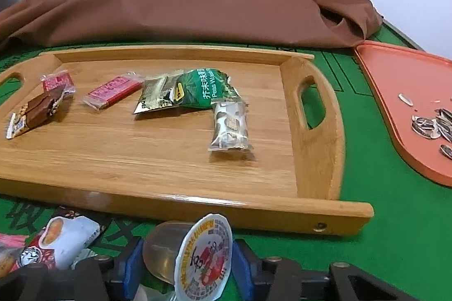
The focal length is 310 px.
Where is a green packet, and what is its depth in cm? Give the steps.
Location: (195, 89)
Edge pixels: (142, 93), (232, 86)
Apparent size = sqrt((232 - 142)^2 + (93 - 86)^2) = 90 px
True size ≈ 8.5 cm
Depth = focal length * true size / apparent size = 310 * 8.5 / 90 = 29.3 cm
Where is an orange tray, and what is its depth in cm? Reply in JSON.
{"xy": [394, 70], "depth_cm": 36.9}
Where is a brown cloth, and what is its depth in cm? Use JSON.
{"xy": [287, 3], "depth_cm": 46.2}
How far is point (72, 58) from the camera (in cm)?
39.4
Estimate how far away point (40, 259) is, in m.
0.157
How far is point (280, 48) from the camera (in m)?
0.432
